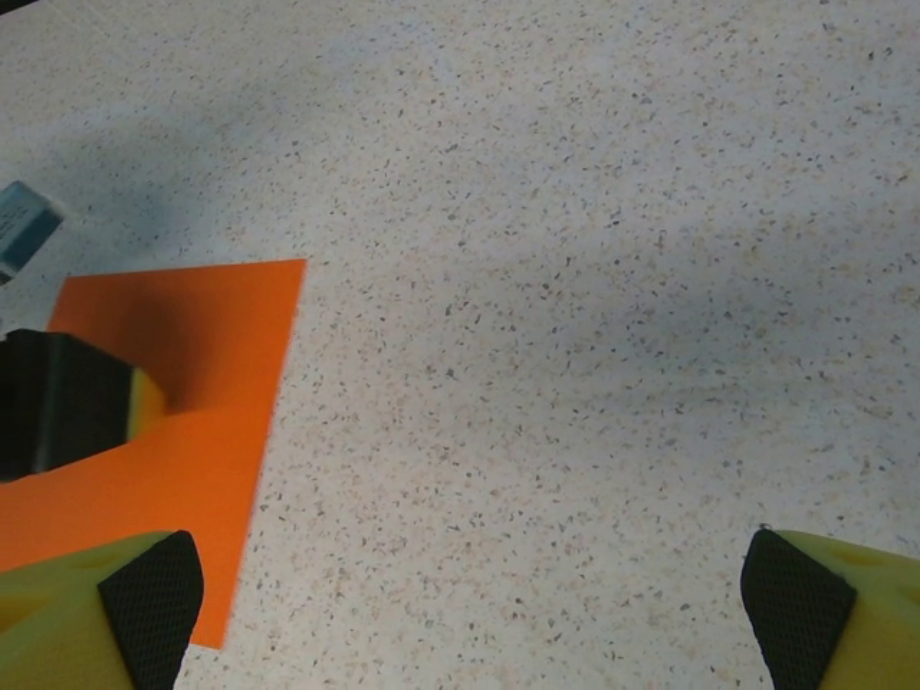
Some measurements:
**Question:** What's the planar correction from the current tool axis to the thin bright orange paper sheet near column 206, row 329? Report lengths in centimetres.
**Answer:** Left: 14.8 cm and down: 5.8 cm

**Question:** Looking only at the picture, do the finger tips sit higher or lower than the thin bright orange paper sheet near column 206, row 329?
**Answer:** Lower

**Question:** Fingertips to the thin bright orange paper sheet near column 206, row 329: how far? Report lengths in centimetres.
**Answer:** Approximately 27.4 cm

